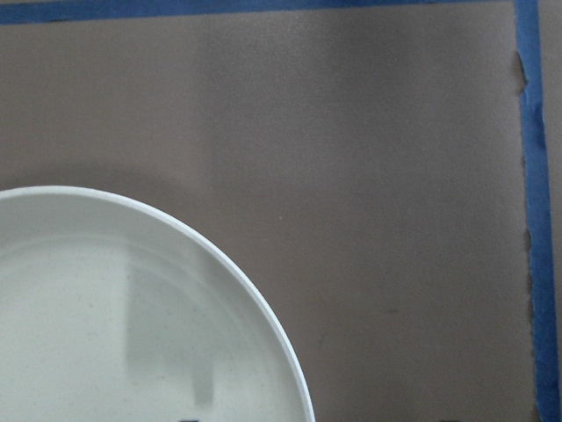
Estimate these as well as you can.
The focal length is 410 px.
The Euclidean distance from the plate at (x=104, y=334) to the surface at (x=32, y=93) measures 11.4 cm.
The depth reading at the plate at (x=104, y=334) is 17.6 cm.
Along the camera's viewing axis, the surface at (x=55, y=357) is 17.6 cm out.
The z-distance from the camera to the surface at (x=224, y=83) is 18.1 cm.
